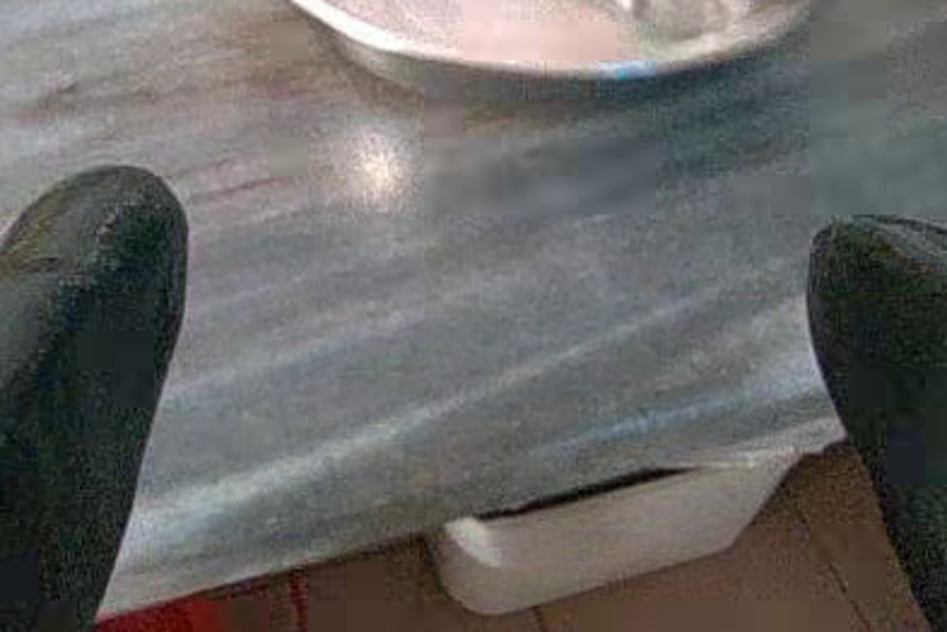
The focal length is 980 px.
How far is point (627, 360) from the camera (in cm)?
17.4
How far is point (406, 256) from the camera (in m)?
0.19
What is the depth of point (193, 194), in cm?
20.1
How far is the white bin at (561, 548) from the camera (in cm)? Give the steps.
True size: about 27.2 cm
Opposite edges: (438, 575), (761, 505)
Apparent size = sqrt((761 - 438)^2 + (575 - 505)^2) = 330 px
Depth = focal length * true size / apparent size = 980 * 27.2 / 330 = 80.8 cm
